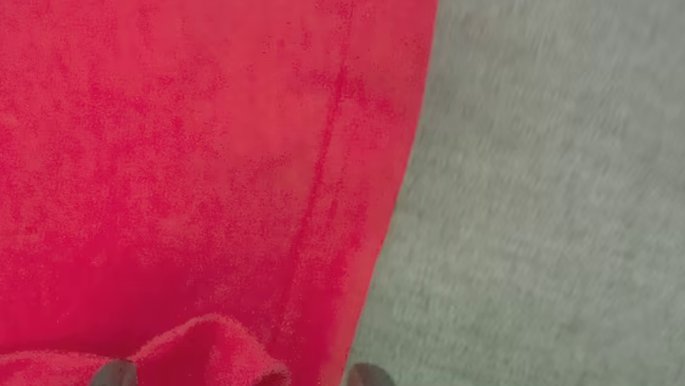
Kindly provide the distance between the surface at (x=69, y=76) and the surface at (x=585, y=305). 12.7 cm.
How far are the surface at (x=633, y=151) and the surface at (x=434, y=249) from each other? 5.4 cm.
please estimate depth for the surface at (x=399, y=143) 14.1 cm.
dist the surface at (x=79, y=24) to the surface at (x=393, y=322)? 10.0 cm.
